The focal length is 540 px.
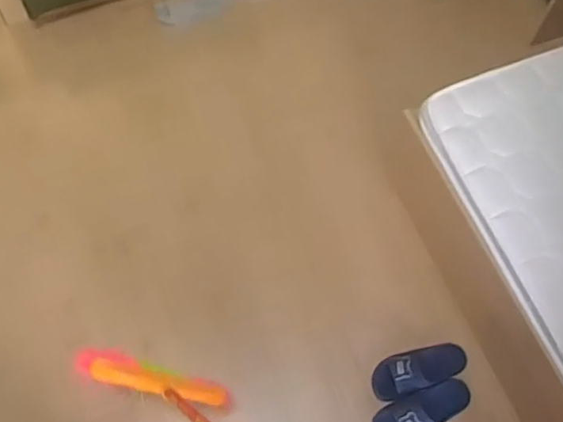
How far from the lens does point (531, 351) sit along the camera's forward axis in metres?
1.576

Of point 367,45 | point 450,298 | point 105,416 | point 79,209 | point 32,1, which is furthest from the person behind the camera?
point 367,45

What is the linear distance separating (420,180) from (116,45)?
1.399m

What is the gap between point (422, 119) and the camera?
1585 millimetres

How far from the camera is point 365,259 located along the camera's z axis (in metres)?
1.791

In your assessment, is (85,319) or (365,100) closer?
(85,319)

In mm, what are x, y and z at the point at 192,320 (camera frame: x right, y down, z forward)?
(-285, 354, 1745)

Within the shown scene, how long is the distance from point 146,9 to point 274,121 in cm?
71.5

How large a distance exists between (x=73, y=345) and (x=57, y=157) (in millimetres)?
1048

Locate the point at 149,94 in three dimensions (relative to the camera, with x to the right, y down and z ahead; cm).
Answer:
(-58.9, -51.6, 248.8)

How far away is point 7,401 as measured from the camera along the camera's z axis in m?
1.583

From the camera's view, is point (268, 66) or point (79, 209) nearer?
point (79, 209)

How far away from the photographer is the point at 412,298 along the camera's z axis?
172.6cm

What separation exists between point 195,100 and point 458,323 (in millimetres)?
1514

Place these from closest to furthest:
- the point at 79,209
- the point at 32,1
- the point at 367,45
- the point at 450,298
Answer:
the point at 450,298, the point at 79,209, the point at 32,1, the point at 367,45

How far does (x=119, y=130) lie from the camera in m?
2.497

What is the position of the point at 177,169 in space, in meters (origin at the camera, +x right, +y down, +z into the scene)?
(-0.434, -0.169, 2.312)

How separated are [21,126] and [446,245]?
5.828ft

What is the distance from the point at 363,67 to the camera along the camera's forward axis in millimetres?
2516

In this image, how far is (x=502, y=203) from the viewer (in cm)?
140.5

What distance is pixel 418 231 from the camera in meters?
1.894

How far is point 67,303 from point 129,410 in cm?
38.7

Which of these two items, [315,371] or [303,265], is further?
[303,265]
